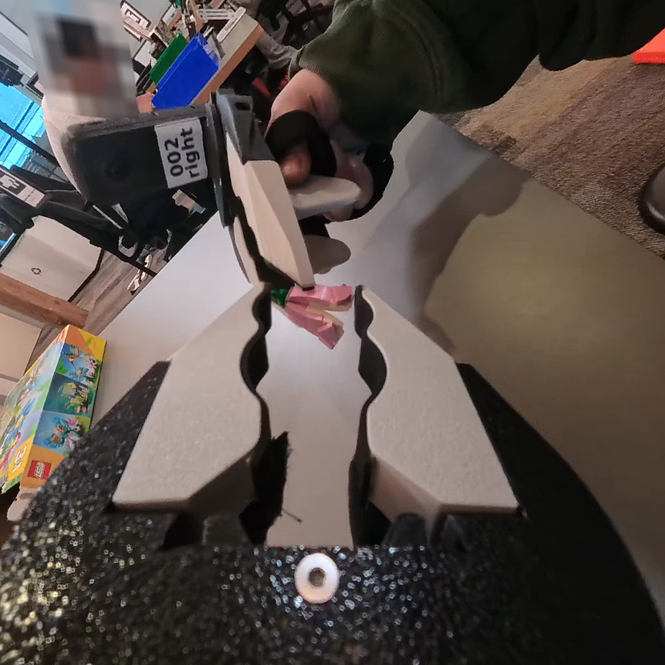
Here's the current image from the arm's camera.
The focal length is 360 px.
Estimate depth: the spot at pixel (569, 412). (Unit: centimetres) Roughly 17 centimetres.
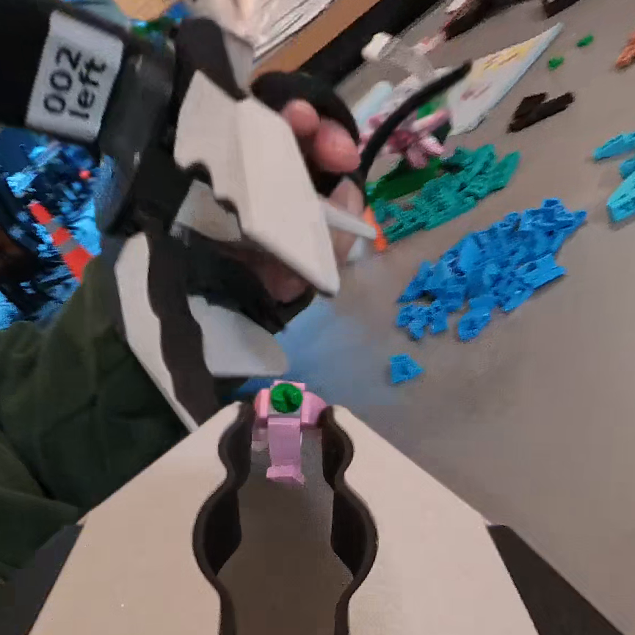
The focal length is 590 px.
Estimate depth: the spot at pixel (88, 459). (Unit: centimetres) Roughly 36 centimetres.
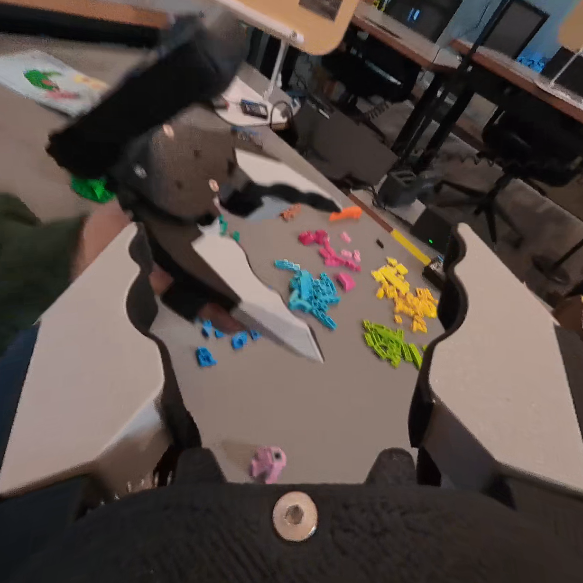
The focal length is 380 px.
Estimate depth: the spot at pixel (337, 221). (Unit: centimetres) Roughly 60 centimetres.
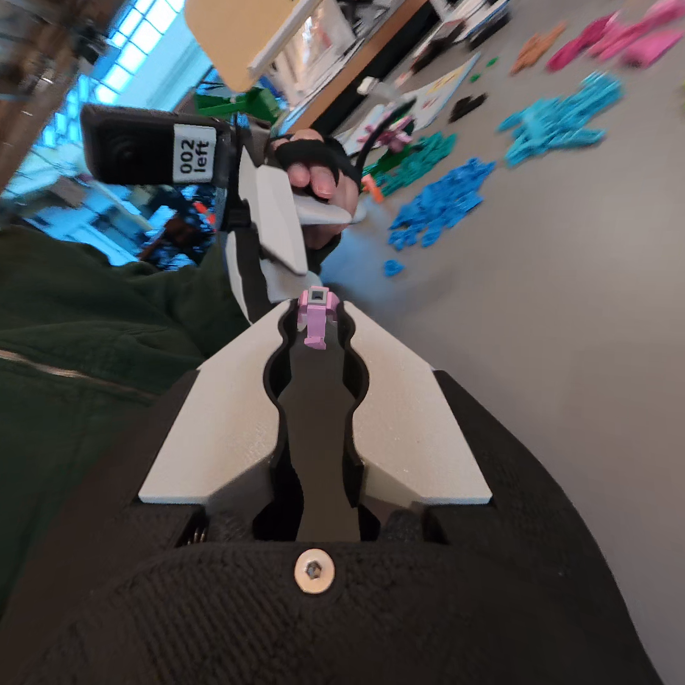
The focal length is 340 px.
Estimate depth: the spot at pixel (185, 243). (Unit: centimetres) Roughly 454 centimetres.
